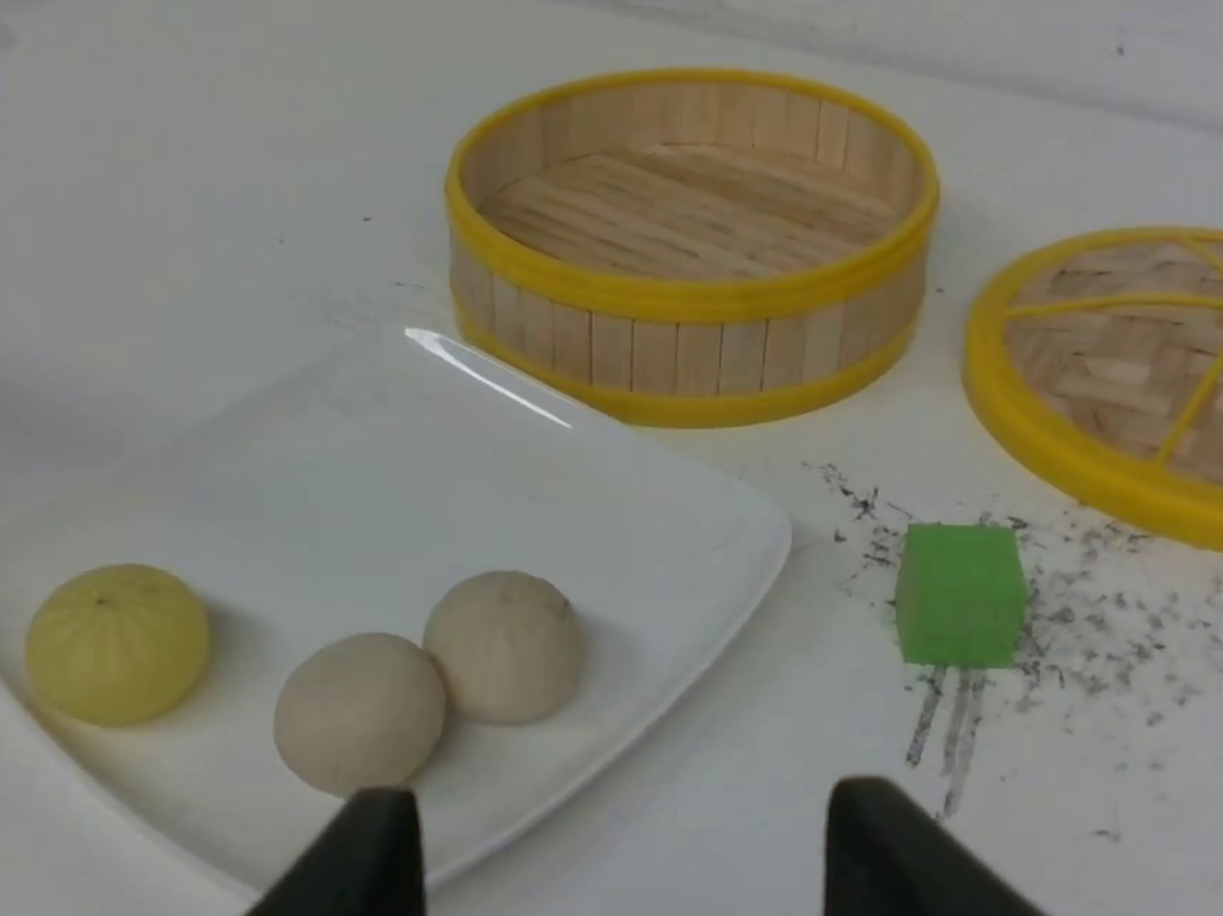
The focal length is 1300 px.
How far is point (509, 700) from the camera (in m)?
0.404
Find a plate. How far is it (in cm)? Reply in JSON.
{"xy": [401, 473], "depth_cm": 52.7}
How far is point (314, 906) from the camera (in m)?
0.092
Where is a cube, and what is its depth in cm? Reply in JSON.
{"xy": [958, 573], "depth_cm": 42.9}
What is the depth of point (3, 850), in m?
0.396
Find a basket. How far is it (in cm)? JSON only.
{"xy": [695, 203], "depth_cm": 64.6}
